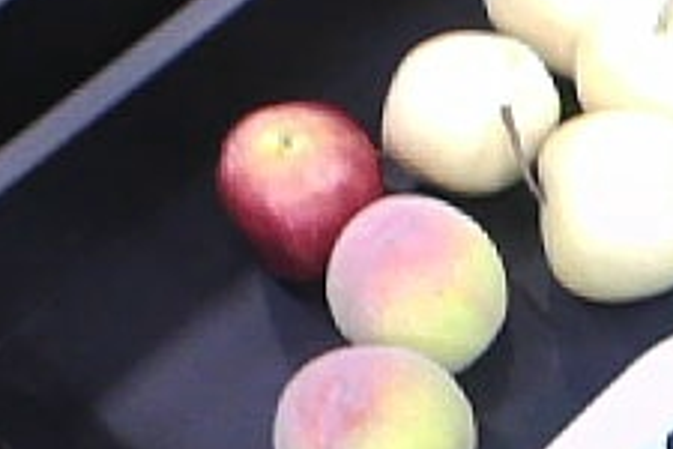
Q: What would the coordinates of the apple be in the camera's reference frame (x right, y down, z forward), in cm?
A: (-10.1, -9.0, 64.7)
